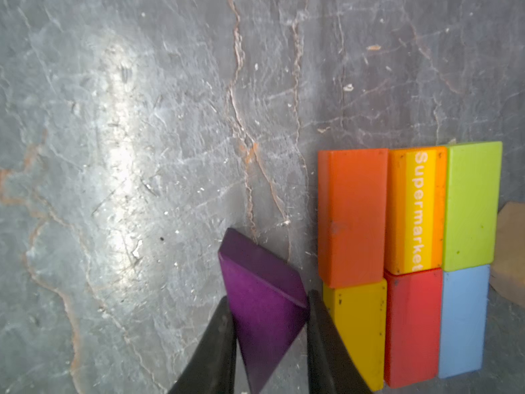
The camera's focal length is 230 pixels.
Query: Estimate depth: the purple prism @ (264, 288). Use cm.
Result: 8.4 cm
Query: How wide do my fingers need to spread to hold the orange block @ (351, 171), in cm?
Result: 3.1 cm
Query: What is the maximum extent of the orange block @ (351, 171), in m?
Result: 0.059 m
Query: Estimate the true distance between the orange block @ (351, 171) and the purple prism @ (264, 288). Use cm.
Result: 5.9 cm
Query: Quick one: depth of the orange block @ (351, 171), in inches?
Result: 3.9 in
